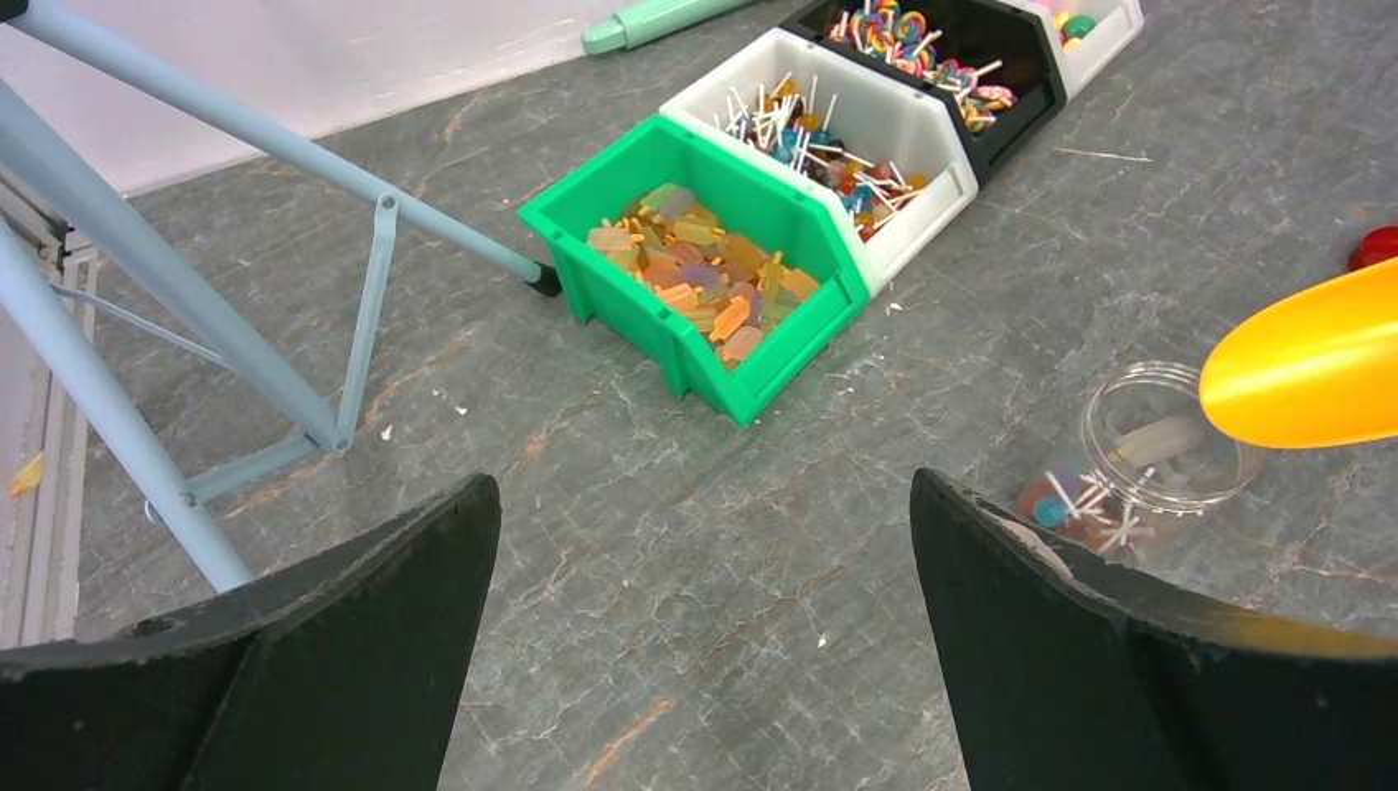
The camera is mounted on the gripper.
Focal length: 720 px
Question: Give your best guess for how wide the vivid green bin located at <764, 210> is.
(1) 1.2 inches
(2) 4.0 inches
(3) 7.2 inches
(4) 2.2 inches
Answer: 3

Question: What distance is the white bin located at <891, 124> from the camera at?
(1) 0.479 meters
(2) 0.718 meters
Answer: 1

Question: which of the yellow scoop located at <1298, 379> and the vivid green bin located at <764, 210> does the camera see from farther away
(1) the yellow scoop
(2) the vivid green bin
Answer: 2

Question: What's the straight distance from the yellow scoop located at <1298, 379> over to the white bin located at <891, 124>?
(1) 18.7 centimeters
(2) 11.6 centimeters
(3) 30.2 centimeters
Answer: 3

